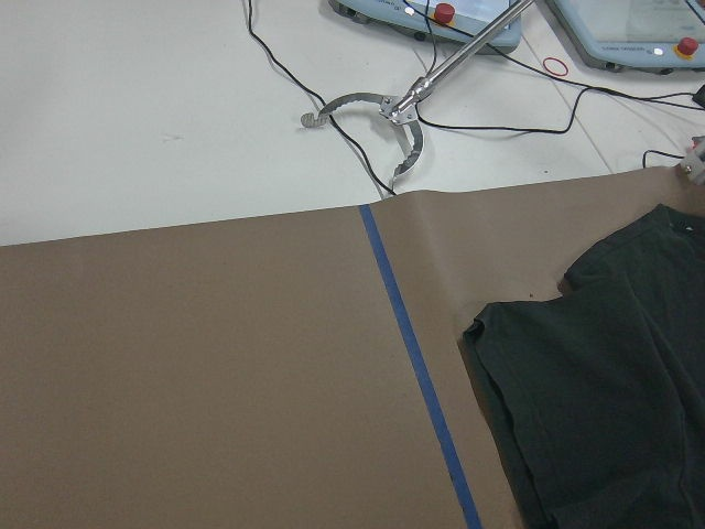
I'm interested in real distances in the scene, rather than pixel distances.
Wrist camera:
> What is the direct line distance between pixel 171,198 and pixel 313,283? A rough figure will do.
24 cm.
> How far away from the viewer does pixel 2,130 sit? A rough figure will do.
56 cm.
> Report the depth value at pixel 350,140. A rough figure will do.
65 cm.
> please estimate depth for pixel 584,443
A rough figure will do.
38 cm.
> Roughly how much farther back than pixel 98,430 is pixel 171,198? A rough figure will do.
23 cm.
